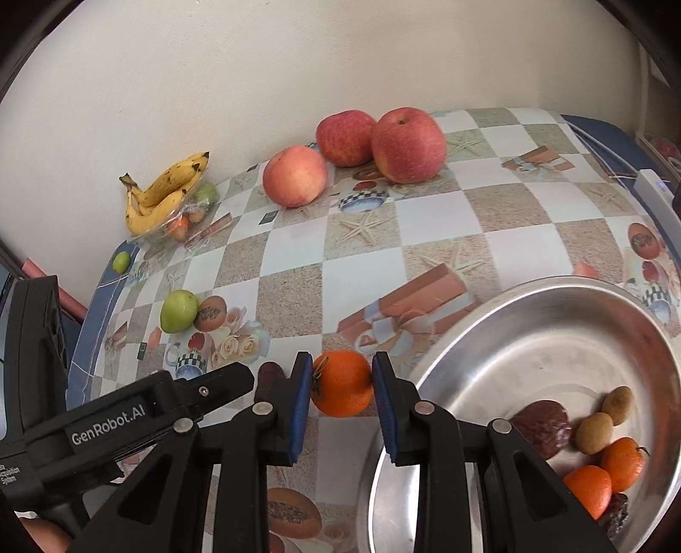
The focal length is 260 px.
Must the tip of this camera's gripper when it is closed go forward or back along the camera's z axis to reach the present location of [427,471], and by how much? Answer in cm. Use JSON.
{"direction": "back", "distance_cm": 7.5}

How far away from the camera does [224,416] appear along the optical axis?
0.617 feet

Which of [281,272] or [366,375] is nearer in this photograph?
[366,375]

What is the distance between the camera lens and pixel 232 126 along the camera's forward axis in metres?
0.339

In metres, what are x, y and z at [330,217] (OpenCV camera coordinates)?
(-0.009, -0.076, 0.255)

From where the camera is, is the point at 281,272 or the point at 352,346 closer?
the point at 352,346

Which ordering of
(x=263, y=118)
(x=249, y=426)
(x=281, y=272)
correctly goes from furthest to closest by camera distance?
(x=263, y=118) → (x=281, y=272) → (x=249, y=426)

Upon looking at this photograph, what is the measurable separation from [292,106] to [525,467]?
1.462ft

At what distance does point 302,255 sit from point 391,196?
0.105 m

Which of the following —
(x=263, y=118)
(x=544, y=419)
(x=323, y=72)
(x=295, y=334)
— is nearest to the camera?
(x=544, y=419)

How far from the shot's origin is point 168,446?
2.19 inches

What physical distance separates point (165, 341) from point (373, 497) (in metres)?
0.282

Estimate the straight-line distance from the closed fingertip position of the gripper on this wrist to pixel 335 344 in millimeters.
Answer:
59

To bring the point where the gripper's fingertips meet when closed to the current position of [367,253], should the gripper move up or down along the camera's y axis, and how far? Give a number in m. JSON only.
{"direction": "up", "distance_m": 0.068}

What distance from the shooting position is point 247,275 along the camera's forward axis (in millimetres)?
255

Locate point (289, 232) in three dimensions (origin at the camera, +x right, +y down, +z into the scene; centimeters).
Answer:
(-5.2, -6.3, 26.5)

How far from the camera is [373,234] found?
221 mm

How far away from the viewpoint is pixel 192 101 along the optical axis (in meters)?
0.289

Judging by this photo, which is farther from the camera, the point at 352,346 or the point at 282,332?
the point at 282,332

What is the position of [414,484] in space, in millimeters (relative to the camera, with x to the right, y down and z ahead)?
(44, 111, 117)

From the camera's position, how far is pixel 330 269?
218 millimetres

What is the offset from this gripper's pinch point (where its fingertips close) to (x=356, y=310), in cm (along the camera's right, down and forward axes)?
(1.1, -2.3, 6.4)

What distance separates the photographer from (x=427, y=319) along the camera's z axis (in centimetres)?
17.0

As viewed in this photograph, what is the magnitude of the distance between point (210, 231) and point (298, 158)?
184mm

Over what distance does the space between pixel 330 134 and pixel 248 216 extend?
5.89 inches

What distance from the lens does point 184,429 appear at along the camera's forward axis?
0.063m

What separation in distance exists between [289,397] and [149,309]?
337 millimetres
